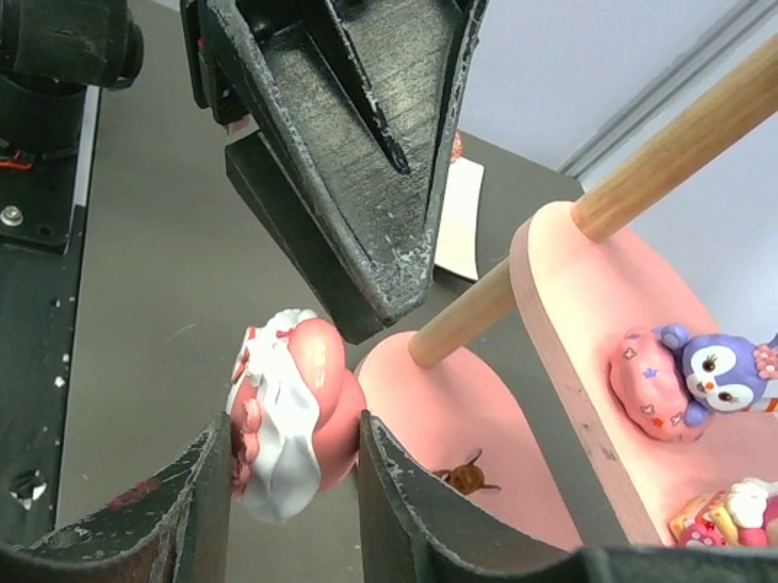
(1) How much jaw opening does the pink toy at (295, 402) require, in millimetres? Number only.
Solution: 34
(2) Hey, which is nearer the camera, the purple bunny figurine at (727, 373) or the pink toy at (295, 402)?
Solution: pink toy
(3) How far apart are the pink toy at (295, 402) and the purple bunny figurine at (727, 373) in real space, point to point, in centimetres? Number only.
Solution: 20.0
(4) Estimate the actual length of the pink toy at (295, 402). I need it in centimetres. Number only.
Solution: 5.1
